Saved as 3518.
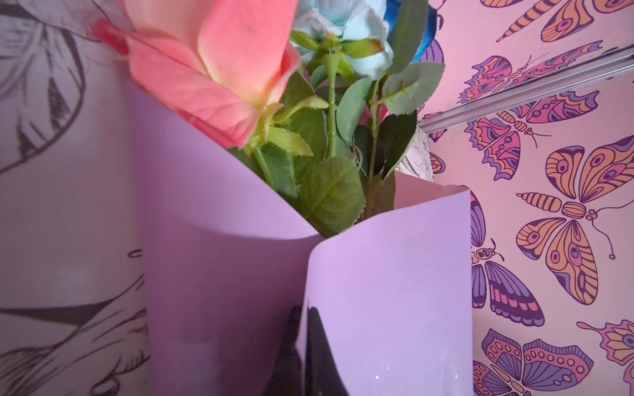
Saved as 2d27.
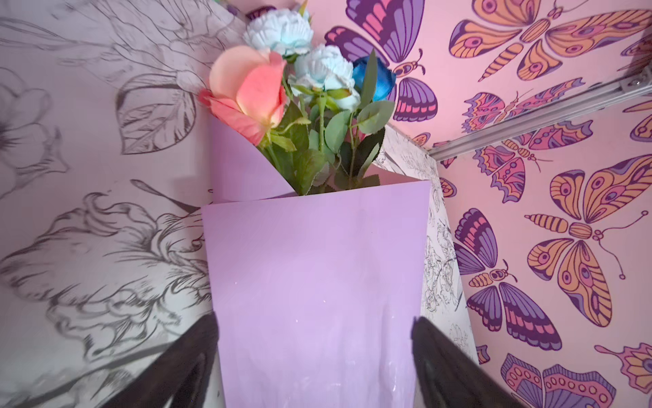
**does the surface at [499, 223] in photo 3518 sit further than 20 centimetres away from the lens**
yes

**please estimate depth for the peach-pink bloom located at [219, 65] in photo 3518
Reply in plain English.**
7.8 centimetres from the camera.

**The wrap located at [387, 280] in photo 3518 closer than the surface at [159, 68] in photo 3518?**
no

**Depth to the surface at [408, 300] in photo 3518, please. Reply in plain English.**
It's roughly 14.3 centimetres from the lens.

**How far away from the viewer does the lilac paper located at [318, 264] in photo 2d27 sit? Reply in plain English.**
Roughly 18.1 centimetres from the viewpoint.

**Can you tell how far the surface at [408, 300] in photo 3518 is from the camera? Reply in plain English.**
14.3 centimetres or so.

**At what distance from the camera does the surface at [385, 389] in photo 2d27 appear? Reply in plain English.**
The surface at [385, 389] in photo 2d27 sits about 23.6 centimetres away.

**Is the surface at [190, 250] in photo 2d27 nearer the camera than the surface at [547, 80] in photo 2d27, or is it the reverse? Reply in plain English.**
The surface at [190, 250] in photo 2d27, I think.

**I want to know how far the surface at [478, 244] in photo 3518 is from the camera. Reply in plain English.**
Roughly 56.8 centimetres from the viewpoint.

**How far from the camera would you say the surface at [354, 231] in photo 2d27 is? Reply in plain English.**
It's 19.7 centimetres away.

